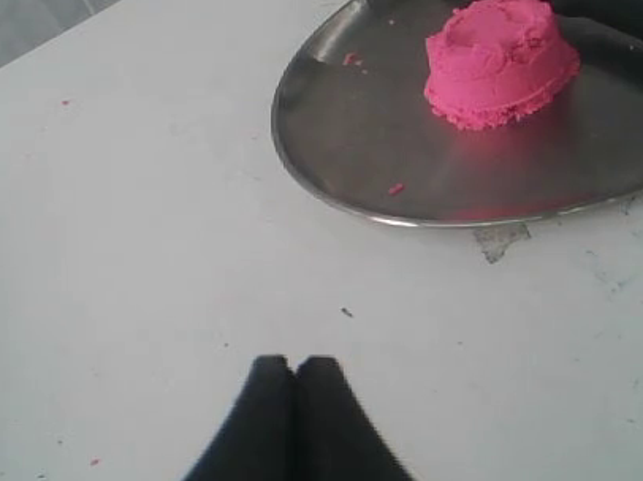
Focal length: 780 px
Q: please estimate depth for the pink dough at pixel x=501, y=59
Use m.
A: The pink dough at pixel x=501, y=59 sits about 0.36 m away.
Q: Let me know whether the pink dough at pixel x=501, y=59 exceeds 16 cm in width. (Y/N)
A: N
